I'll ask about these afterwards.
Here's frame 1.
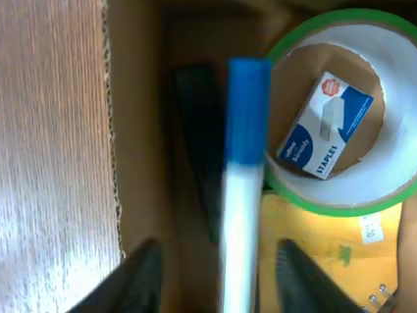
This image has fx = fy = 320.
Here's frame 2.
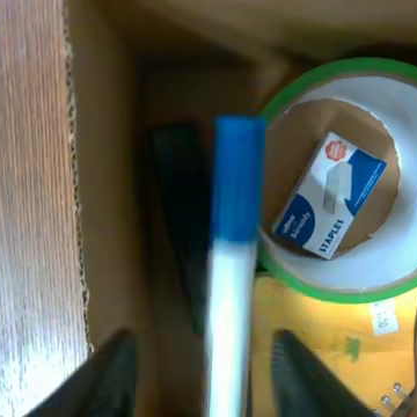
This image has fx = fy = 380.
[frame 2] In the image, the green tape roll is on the right.
